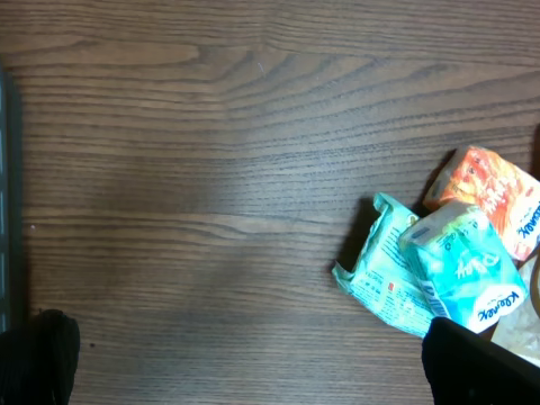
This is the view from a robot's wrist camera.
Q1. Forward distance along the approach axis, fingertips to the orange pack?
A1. ~162 mm

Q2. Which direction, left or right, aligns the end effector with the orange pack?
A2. Right

